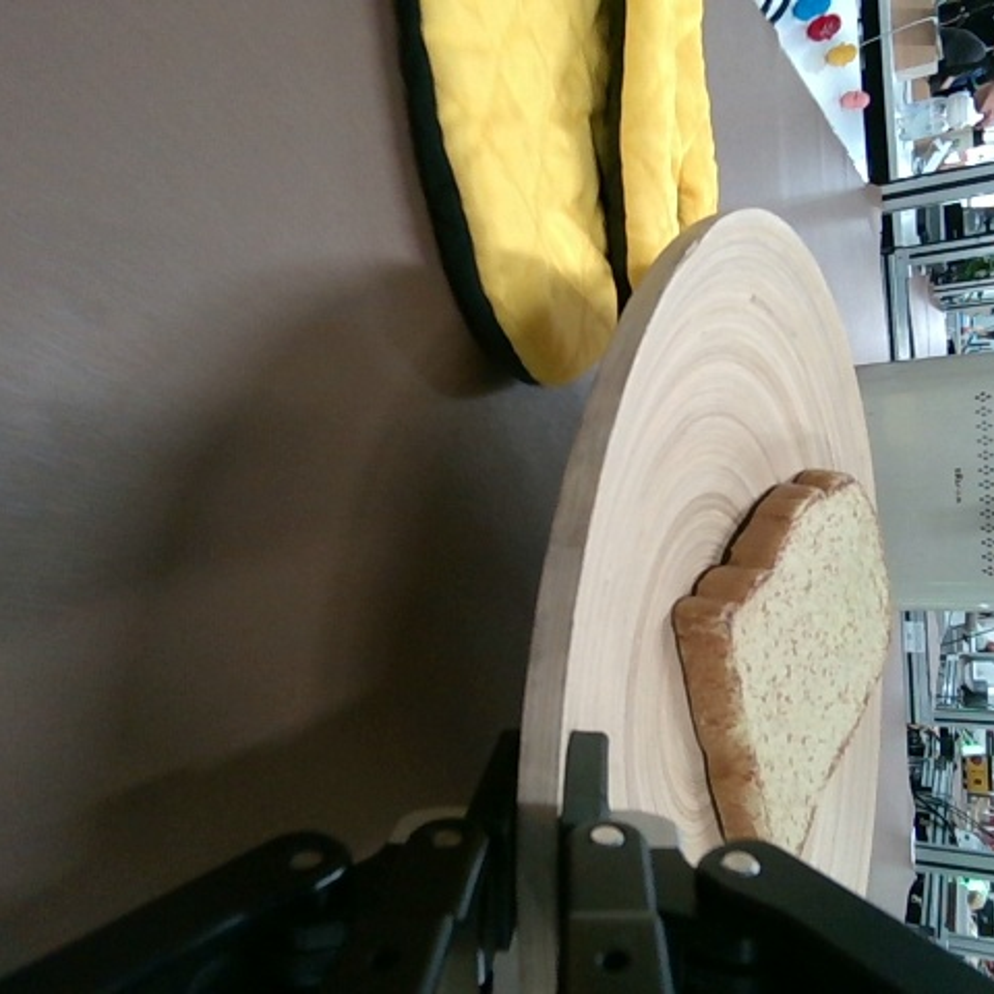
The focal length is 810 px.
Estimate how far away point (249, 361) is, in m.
0.17
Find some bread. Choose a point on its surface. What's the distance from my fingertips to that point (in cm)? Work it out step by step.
Where the fingertips would meet: at (548, 809), depth ≈ 16.4 cm
Bread: at (783, 630), depth ≈ 27.2 cm
Forward = object depth − fingertip depth = 27.2 − 16.4 = 10.8 cm
Right of the fingertips ≈ 7.3 cm
Down from the fingertips ≈ -2.0 cm
Total distance = √(forward² + right² + down²) = √(10.8² + 7.3² + (-2.0)²) = 13.2 cm
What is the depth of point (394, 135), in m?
0.22
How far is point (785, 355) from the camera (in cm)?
27.8
